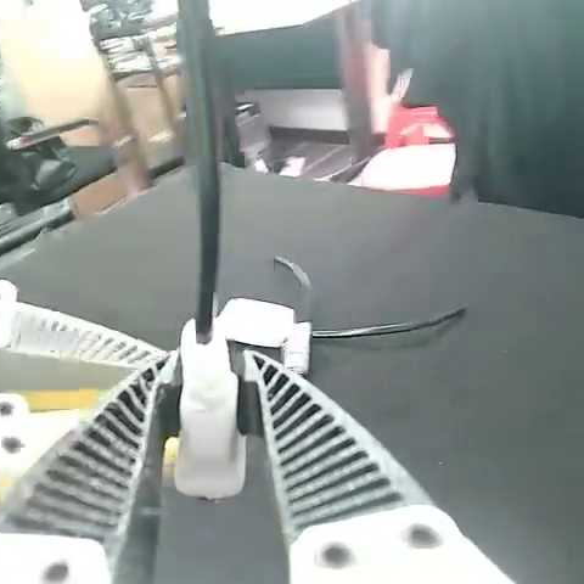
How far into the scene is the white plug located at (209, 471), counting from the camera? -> The camera is separated from the white plug located at (209, 471) by 5 inches.
